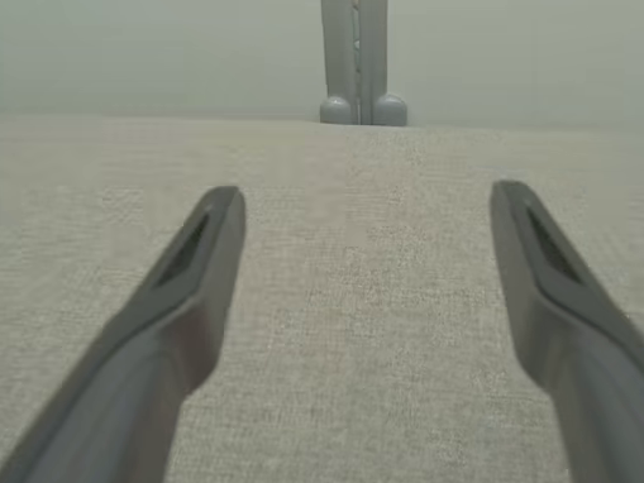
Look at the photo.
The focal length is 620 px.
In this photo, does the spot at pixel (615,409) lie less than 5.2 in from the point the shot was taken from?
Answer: yep
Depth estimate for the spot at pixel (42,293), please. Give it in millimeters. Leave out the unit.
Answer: 305
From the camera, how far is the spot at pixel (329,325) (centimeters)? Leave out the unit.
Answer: 27.8
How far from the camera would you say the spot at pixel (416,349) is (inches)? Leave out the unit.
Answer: 10.5
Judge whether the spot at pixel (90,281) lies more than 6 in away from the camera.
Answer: yep
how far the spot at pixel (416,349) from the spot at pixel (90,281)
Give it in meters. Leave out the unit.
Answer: 0.159
